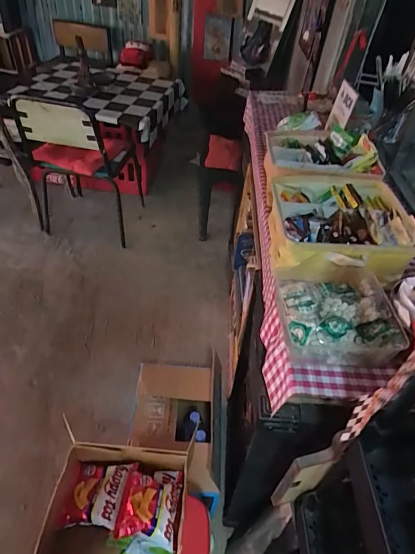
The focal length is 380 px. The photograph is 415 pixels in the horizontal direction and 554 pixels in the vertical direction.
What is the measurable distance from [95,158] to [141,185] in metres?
0.677

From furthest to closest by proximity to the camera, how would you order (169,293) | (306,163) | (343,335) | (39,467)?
(169,293), (39,467), (306,163), (343,335)

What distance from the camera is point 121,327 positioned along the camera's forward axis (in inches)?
67.31

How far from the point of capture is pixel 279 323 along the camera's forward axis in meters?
0.734

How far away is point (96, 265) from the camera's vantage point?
6.187 feet

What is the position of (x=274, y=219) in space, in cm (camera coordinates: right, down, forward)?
(16.9, -14.3, 95.0)

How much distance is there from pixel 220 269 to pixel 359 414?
5.384ft

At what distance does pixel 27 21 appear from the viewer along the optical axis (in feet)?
6.163

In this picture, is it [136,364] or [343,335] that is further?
[136,364]

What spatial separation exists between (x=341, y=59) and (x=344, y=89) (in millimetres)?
666

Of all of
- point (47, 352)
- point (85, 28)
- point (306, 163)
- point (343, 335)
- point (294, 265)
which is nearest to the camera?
point (343, 335)

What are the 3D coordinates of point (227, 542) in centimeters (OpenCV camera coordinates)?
(6.1, 81.6, 115.4)

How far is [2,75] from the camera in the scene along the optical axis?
2285mm

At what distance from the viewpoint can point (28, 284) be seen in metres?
1.795

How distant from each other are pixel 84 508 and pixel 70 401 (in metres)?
0.742

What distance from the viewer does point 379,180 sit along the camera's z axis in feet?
2.984

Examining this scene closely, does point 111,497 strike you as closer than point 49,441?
Yes

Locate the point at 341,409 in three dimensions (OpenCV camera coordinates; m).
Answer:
(0.250, 0.248, 0.702)

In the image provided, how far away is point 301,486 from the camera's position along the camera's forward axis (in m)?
0.684

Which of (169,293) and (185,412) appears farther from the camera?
(169,293)

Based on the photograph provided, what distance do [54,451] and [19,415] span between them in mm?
210

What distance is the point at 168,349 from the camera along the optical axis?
166.2cm

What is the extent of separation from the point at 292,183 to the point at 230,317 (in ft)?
3.097
